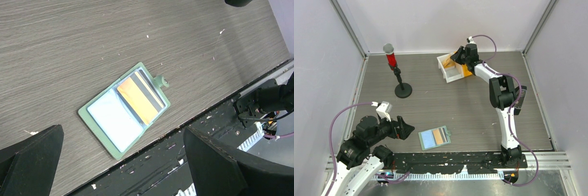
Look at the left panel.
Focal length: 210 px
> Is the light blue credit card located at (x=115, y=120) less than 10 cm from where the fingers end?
Nope
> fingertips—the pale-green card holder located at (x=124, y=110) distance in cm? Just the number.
21.1
